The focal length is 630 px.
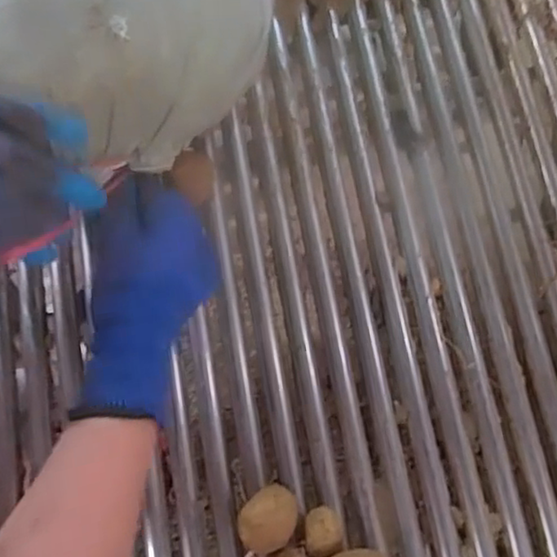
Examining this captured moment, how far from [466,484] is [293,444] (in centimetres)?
13.5

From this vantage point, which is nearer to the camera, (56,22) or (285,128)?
(56,22)

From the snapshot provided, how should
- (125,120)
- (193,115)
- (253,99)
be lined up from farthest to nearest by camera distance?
(253,99), (193,115), (125,120)

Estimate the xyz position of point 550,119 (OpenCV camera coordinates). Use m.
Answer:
(0.235, -0.137, 0.513)

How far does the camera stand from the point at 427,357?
487 mm

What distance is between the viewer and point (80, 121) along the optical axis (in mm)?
356

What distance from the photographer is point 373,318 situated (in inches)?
19.72

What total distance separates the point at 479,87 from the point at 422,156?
0.277ft

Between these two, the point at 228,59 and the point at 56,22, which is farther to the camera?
the point at 228,59

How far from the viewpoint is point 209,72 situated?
41.7 centimetres

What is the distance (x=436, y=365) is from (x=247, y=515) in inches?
7.03

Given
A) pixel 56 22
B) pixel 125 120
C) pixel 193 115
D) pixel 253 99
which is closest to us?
pixel 56 22

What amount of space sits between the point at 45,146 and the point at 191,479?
26.7 cm

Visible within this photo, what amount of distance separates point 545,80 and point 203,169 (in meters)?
0.307

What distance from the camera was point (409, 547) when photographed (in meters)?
0.449

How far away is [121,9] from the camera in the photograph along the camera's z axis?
35.6cm

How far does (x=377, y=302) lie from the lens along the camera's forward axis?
501mm

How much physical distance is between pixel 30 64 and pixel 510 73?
38.6cm

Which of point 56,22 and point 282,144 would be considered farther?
point 282,144

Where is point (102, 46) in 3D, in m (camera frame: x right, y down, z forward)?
(-0.097, -0.130, 0.358)

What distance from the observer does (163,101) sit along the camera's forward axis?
39.8 cm

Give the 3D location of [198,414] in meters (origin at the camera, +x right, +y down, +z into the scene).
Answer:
(-0.062, 0.108, 0.511)

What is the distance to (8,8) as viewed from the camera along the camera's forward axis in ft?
1.163
